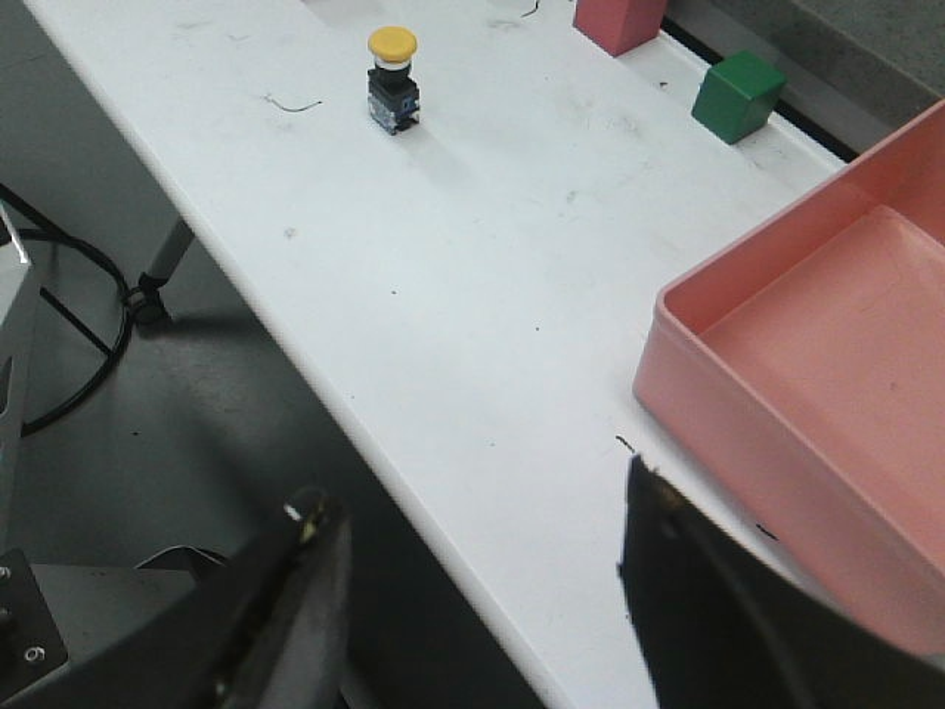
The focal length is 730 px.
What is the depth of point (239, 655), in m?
0.071
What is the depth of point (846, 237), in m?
0.570
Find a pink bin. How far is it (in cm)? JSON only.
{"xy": [792, 368], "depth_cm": 50.0}
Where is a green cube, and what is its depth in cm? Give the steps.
Pixel: (740, 92)
Opposite edges: (706, 77), (768, 116)
Apparent size = √((768 − 706)² + (116 − 77)²) = 73 px
True size ≈ 6.4 cm
Depth = focal length × true size ÷ apparent size = 730 × 6.4 ÷ 73 = 64.0 cm
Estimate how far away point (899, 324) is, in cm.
52.7
